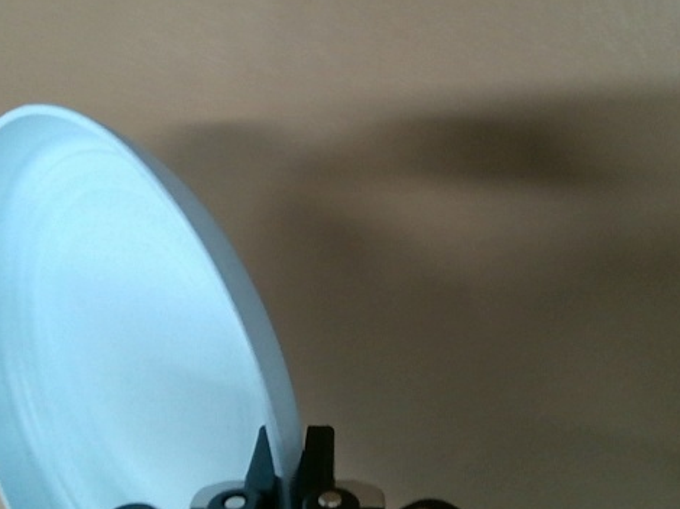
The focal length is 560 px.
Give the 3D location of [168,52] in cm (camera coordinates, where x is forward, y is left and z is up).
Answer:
(27.3, 8.4, 9.9)

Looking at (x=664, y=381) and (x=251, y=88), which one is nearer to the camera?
(x=664, y=381)

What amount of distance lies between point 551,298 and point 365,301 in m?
0.08

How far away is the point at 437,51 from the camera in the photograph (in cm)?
20.5

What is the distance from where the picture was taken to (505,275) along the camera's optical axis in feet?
0.71

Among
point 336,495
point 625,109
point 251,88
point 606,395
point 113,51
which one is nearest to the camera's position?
point 336,495

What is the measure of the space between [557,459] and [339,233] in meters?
0.13

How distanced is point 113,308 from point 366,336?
0.359ft

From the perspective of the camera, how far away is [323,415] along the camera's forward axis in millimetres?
285

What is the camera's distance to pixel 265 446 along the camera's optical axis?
14.3 cm

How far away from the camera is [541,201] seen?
202mm

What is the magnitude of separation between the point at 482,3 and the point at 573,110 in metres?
0.05

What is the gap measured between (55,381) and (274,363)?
15.2 cm

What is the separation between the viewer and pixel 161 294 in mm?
202

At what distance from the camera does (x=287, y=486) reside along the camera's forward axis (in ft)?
0.43

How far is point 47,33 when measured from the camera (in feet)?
1.04

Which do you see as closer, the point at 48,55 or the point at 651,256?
the point at 651,256

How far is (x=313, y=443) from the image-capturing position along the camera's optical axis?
0.482 ft

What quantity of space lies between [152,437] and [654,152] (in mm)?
211

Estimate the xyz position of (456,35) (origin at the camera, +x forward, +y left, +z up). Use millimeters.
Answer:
(200, -42, 79)

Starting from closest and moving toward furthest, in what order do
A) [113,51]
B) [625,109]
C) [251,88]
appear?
1. [625,109]
2. [251,88]
3. [113,51]

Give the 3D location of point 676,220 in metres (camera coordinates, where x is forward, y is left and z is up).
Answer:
(0.182, -0.109, 0.011)
